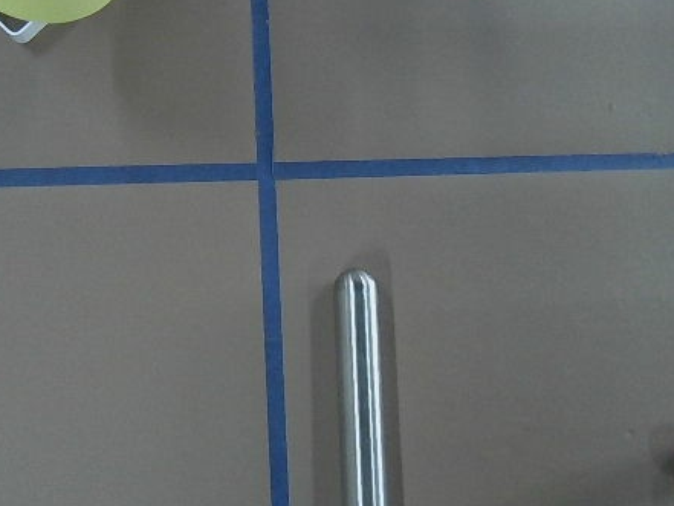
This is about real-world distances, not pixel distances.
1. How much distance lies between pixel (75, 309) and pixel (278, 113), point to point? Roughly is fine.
approximately 15 cm
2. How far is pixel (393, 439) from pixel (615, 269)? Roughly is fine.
approximately 16 cm
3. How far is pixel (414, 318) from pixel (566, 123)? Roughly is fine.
approximately 15 cm
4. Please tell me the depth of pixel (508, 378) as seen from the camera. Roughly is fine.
approximately 41 cm
